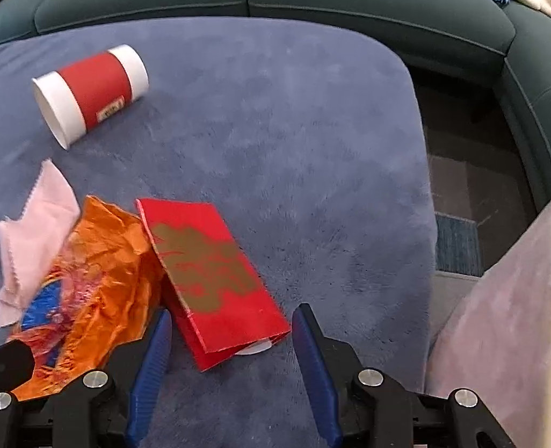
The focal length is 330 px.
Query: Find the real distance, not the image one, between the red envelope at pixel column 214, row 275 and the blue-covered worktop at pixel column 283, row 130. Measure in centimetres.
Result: 13.2
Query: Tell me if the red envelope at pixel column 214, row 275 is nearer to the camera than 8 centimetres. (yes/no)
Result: No
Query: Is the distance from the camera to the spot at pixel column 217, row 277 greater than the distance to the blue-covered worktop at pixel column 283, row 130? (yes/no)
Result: No
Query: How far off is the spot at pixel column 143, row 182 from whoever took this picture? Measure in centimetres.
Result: 21.5
